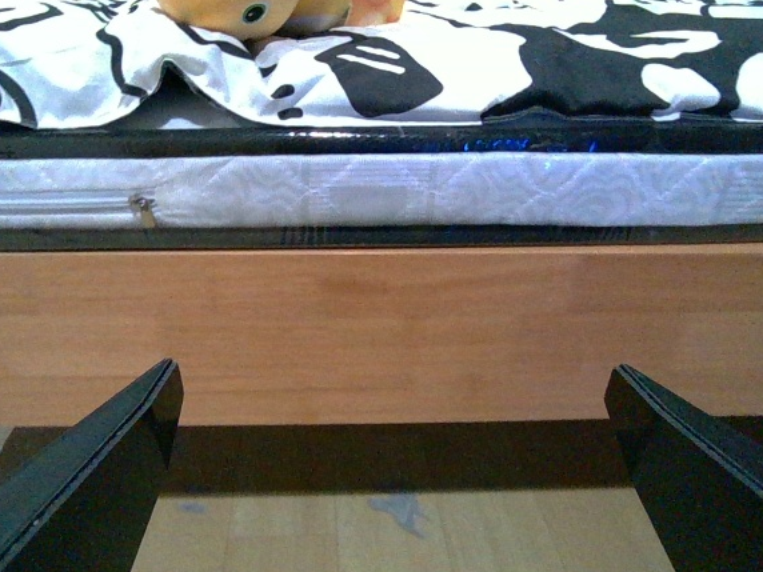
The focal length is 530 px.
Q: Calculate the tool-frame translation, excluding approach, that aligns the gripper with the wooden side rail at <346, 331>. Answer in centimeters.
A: 0.7 to the left and 15.2 down
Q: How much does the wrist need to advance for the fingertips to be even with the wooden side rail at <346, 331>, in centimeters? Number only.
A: 22.3
